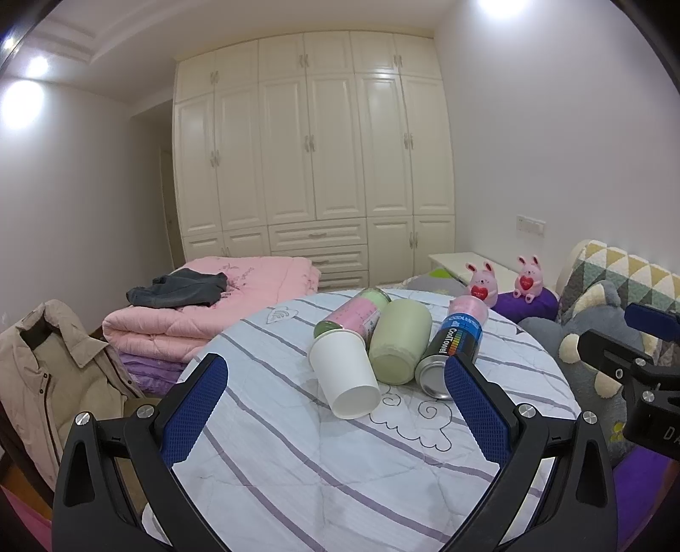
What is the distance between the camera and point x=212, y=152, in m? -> 1.793m
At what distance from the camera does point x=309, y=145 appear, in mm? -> 1825mm
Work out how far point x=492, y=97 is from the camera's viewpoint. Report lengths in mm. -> 1124mm
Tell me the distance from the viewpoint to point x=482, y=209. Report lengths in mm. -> 1587mm
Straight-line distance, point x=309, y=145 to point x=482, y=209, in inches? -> 53.8in
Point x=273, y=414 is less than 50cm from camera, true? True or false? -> true
